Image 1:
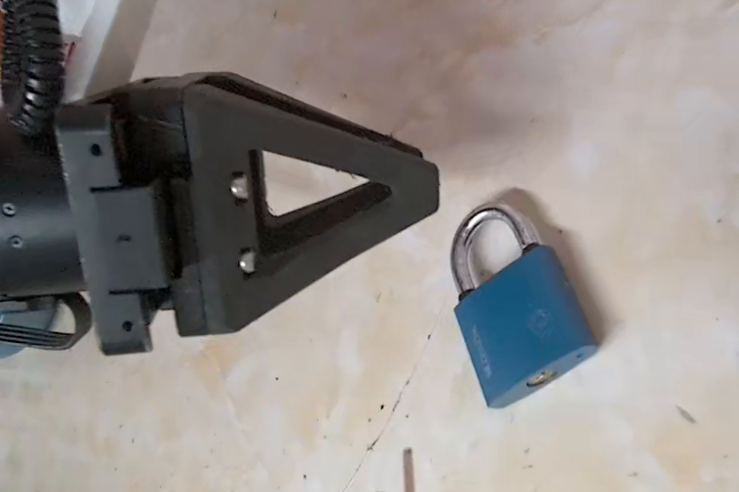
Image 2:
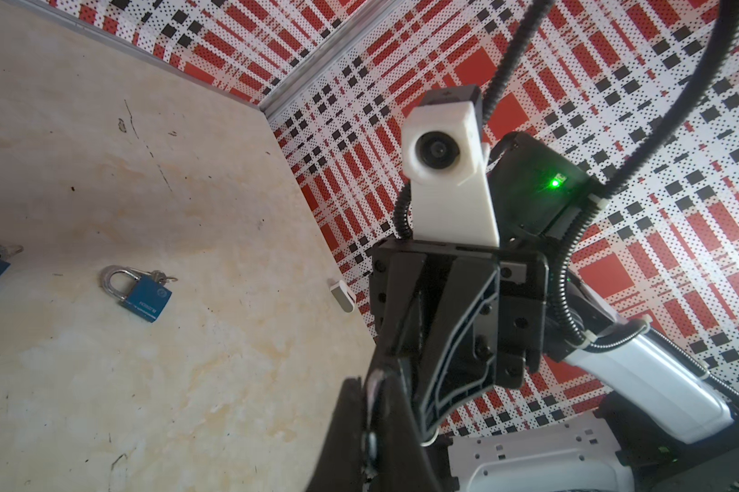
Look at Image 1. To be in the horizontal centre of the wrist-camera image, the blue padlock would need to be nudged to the left.
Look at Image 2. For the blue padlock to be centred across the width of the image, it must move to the right.
